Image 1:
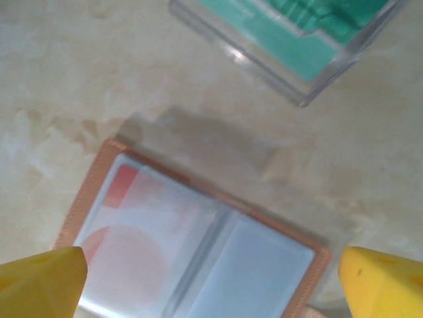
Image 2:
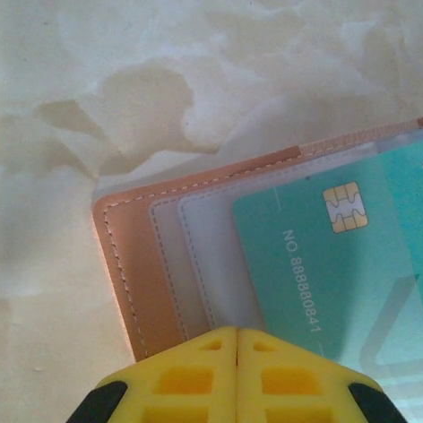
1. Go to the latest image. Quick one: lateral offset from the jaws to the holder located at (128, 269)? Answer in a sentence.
Laterally, the holder located at (128, 269) lies away from the gripper tips by 27 mm left.
